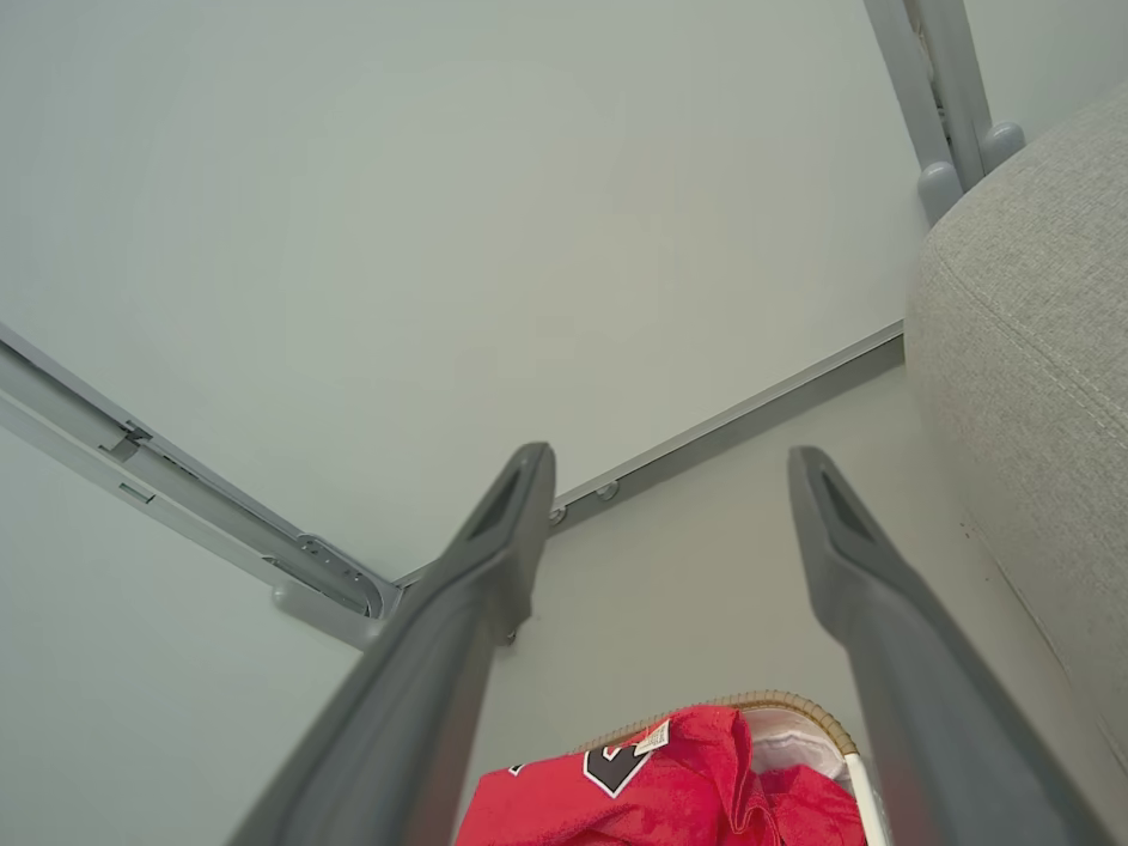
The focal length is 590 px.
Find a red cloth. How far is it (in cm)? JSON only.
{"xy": [675, 796], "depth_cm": 42.3}
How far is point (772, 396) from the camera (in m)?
0.80
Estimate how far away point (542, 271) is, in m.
0.67
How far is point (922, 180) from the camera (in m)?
0.62
